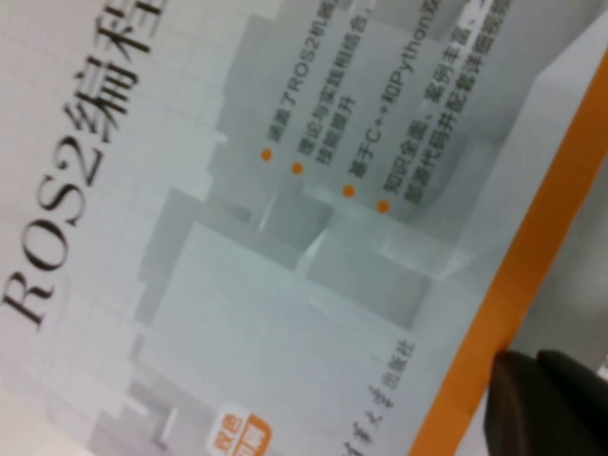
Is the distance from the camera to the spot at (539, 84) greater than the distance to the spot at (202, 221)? no
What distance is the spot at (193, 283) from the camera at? about 14.6 centimetres
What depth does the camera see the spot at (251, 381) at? about 14.2 centimetres
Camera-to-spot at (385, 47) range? about 12.8 centimetres
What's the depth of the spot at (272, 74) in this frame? about 13.7 centimetres
